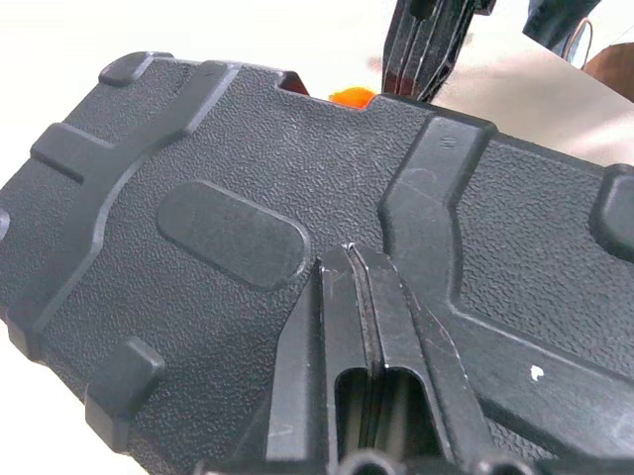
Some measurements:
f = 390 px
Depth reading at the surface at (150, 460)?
4.4 inches.
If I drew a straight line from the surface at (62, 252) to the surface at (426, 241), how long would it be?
5.5 inches.
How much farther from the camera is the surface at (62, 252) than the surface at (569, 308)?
2.0 inches.
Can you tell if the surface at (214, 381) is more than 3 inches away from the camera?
Yes.
